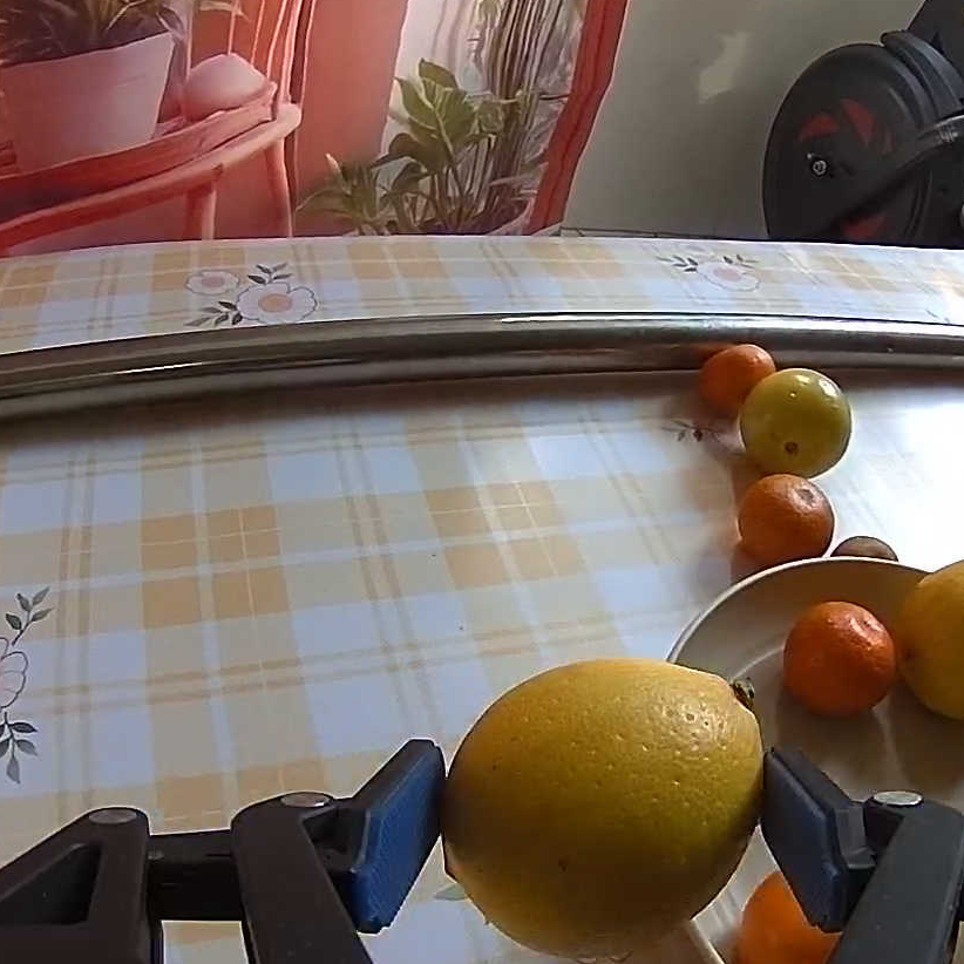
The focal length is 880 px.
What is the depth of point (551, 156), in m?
1.013
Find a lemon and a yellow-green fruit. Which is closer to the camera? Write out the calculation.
Lemon: pixel (793, 421), depth ≈ 35.1 cm
Yellow-green fruit: pixel (598, 808), depth ≈ 12.6 cm
Compare the depths: 12.6 < 35.1
Closer to the camera: yellow-green fruit
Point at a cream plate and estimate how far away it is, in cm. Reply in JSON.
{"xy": [897, 744], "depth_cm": 28.1}
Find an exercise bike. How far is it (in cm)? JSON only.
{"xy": [891, 141], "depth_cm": 118.0}
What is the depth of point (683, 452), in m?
0.372
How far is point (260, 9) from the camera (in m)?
0.548
